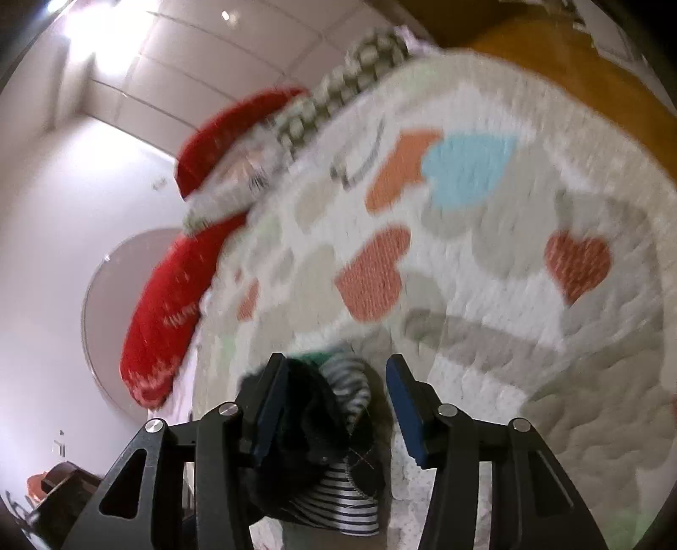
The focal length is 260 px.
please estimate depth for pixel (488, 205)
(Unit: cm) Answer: I'd say 15.3 centimetres.
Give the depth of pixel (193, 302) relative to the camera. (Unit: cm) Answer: Estimated at 78.5 centimetres.
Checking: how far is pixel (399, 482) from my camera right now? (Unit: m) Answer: I'd estimate 0.127 metres.
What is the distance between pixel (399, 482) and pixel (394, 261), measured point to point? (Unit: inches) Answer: Just about 6.5 inches.
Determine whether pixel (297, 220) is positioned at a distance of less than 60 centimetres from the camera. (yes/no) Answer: Yes.
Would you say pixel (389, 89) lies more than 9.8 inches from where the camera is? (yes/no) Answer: Yes.
